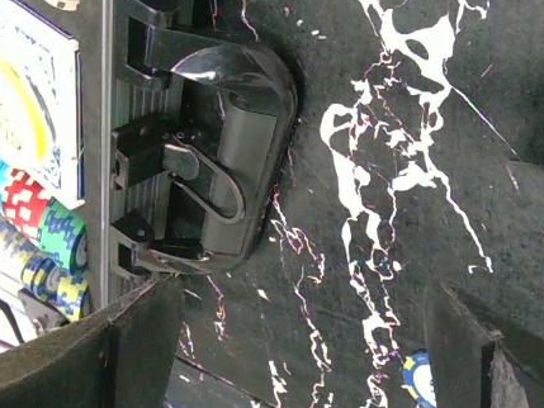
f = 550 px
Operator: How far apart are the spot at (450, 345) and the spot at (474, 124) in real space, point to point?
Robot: 3.9 inches
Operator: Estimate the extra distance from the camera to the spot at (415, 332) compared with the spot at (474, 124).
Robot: 2.5 inches
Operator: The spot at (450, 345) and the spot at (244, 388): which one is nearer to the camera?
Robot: the spot at (450, 345)
